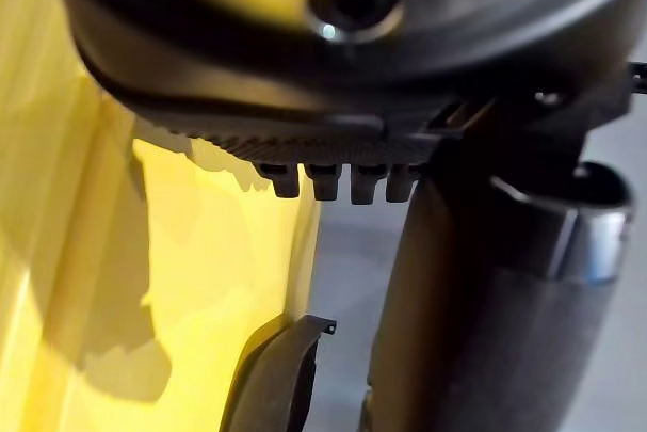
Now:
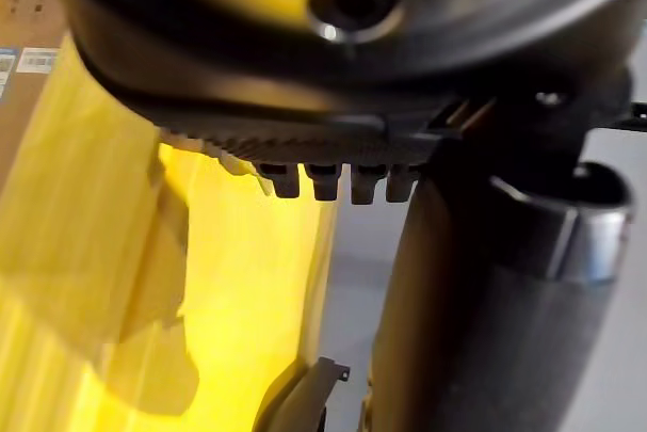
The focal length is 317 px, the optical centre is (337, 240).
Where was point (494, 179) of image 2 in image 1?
on the gripper
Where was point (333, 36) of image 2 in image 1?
moved
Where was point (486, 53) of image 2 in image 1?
on the gripper
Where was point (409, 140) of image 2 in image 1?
on the gripper
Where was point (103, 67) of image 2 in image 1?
on the gripper
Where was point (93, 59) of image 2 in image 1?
on the gripper
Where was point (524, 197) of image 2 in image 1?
on the gripper
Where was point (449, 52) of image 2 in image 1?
on the gripper
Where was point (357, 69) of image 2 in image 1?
on the gripper
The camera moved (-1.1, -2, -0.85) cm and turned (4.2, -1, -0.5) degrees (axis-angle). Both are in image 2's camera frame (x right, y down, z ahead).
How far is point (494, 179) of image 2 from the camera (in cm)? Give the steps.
In image 1: it moves with the camera, so can't triangulate
Estimated depth ≈ 4.5 cm
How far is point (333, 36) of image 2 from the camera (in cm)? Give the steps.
In image 1: it moved, so can't triangulate
Estimated depth ≈ 4.0 cm
